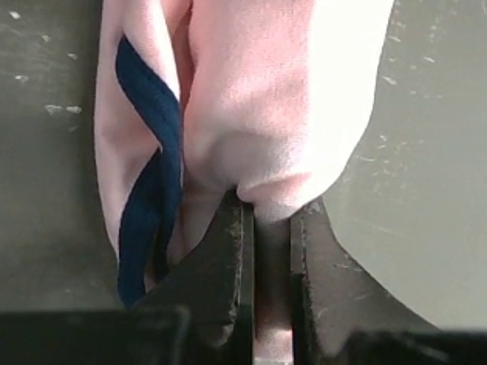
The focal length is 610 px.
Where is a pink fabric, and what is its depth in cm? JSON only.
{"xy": [262, 34], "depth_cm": 11.5}
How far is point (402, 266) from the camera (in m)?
0.210
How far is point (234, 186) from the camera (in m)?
0.126
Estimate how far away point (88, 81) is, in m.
0.131
